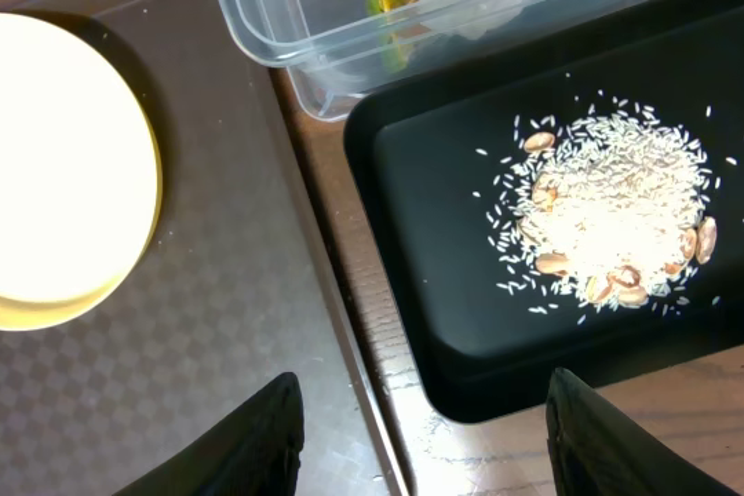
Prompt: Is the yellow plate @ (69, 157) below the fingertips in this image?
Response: No.

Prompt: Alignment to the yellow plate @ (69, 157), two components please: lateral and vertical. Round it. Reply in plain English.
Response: You'd go 0.22 m left and 0.01 m up.

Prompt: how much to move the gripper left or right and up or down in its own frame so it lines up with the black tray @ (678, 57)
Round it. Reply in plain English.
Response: You'd move 0.15 m right and 0.06 m up.

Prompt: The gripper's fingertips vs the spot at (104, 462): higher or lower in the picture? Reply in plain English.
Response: In the picture, the gripper's fingertips appear higher than the spot at (104, 462).

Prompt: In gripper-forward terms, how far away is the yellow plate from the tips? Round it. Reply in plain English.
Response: Roughly 0.20 m ahead of the tips.

